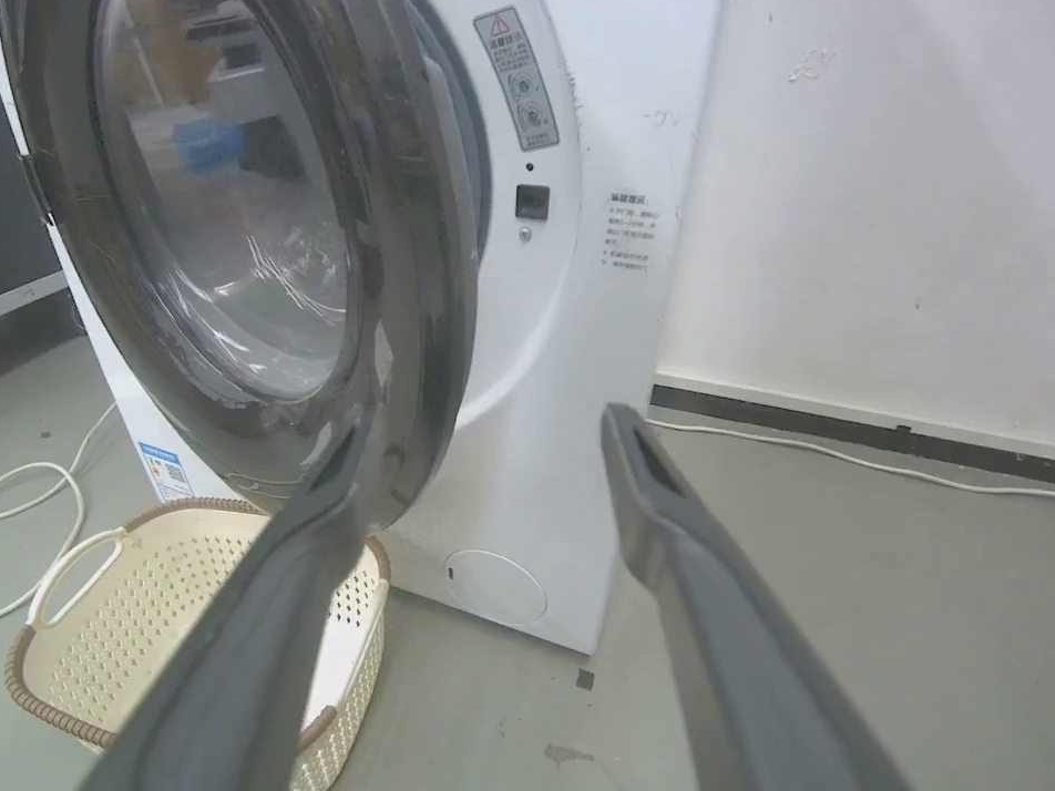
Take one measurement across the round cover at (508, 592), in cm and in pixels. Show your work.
Actual span ≈ 11.0 cm
Endpoints: (447, 569), (547, 607)
Apparent span = sqrt((547 - 447)^2 + (607 - 569)^2) = 107 px
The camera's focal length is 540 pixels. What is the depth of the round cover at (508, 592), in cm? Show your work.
Distance = focal length * actual span / apparent span = 540 * 11.0 / 107 = 55.5 cm
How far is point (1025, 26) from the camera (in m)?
0.57
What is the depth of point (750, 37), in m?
0.68
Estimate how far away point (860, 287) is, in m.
0.77
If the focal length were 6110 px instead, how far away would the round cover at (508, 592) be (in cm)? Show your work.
Distance = focal length * actual span / apparent span = 6110 * 11.0 / 107 = 628.1 cm
